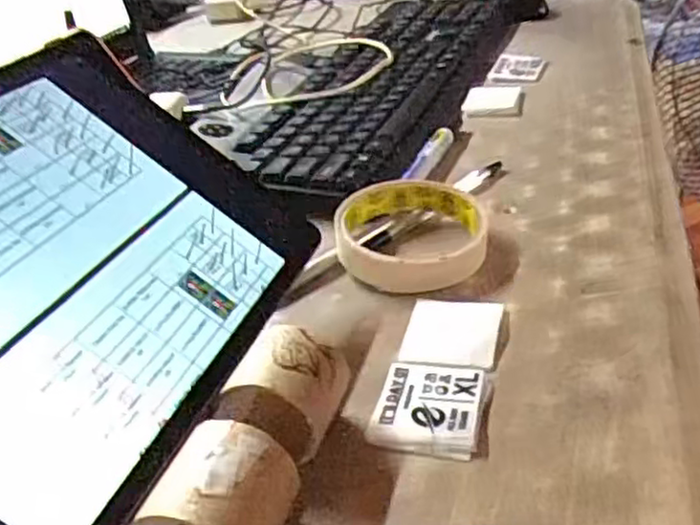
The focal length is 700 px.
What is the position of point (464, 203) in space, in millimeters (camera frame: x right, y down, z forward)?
(69, -36, 424)

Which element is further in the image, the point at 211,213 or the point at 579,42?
the point at 579,42

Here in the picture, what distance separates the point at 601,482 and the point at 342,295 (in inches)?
6.85

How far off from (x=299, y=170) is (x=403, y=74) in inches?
7.69

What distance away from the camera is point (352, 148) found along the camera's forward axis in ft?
1.636

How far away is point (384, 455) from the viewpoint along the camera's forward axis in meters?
0.281

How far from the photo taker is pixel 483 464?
0.272 m

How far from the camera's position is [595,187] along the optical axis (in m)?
0.456

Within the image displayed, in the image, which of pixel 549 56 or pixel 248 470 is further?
pixel 549 56

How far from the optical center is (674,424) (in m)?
0.280

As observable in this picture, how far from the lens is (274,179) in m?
0.474

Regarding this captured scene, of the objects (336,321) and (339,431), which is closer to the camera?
(339,431)

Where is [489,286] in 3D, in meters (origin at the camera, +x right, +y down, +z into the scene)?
(0.075, 0.013, 0.380)

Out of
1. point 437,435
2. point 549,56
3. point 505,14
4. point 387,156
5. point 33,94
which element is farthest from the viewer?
point 505,14

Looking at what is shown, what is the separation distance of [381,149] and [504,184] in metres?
0.090

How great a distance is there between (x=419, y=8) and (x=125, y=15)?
334 mm

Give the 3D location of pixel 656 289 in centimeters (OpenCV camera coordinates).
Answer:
(15.3, 1.3, 35.1)

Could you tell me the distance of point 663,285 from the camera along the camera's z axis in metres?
0.353

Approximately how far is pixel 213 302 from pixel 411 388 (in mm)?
93

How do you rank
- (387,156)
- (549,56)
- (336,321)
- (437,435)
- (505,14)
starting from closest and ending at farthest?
(437,435) → (336,321) → (387,156) → (549,56) → (505,14)

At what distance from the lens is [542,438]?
27.8 centimetres

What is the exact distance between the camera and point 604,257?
383 mm

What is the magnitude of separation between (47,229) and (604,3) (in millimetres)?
761
